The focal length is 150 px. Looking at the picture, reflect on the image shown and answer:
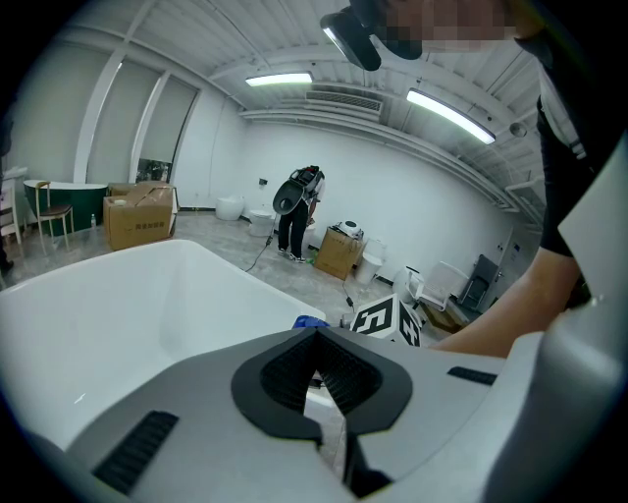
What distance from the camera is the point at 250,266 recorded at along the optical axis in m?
1.720

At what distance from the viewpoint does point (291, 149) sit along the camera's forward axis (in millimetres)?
2841

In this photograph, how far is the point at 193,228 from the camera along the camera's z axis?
208.3 centimetres

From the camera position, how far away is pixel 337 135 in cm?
251.2

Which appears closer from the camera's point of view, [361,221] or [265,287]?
[265,287]

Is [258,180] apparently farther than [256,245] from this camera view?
Yes

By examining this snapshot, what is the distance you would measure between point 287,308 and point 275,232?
2908 mm

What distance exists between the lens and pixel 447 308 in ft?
6.898

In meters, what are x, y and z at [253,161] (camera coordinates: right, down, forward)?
(-1.487, -2.222, 3.155)

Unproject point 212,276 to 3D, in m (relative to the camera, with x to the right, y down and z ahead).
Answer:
(-0.422, 0.102, 0.539)

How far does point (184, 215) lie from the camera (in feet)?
7.955

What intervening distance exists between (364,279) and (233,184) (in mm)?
3917

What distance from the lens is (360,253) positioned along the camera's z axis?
271.6cm

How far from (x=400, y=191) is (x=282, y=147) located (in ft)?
8.769

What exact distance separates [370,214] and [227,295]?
2.738 meters

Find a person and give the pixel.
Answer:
(297, 210)

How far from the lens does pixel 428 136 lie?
1.860 meters

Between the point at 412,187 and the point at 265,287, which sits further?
the point at 412,187
